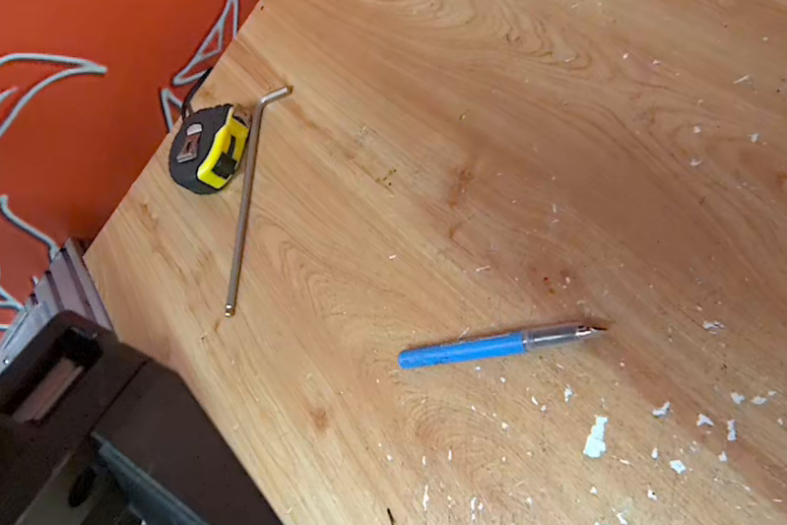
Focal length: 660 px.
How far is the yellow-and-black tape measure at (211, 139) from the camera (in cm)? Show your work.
Actual size ≈ 7.5 cm
Edge pixels: (189, 189), (228, 104)
Size in pixels = √((228 - 189)² + (189 - 104)²) = 94 px
Depth = focal length × actual size / size in pixels = 660 × 7.5 / 94 = 52.7 cm
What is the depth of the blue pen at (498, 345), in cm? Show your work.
Actual size ≈ 11.8 cm
Edge pixels: (399, 362), (602, 329)
Size in pixels = √((602 - 399)² + (362 - 329)²) = 206 px
Depth = focal length × actual size / size in pixels = 660 × 11.8 / 206 = 37.8 cm
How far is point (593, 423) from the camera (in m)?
0.330
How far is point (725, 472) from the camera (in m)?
0.290
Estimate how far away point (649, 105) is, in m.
0.369
